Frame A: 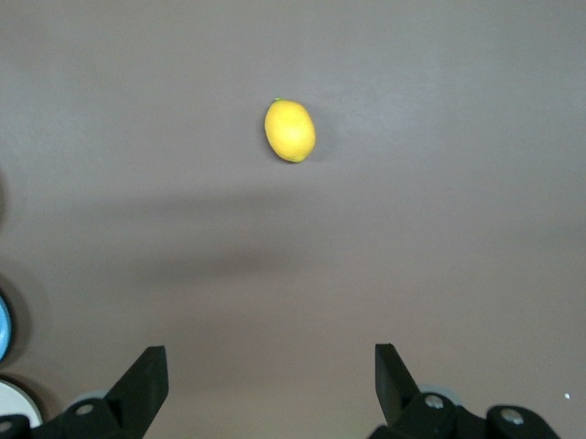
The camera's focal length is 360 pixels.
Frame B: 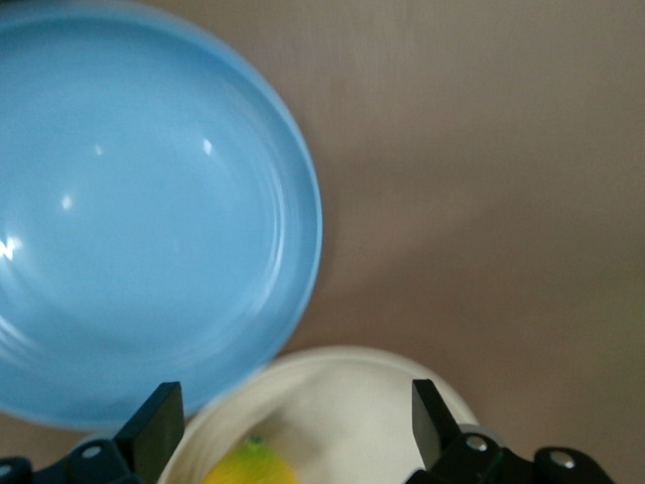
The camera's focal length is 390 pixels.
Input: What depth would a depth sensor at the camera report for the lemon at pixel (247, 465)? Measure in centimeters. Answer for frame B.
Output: ~20.1 cm
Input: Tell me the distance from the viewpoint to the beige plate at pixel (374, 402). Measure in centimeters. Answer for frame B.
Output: ~23.5 cm
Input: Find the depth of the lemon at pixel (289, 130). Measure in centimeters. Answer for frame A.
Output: ~45.6 cm
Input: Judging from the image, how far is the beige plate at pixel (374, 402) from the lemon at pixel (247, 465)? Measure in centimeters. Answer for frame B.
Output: ~8.0 cm
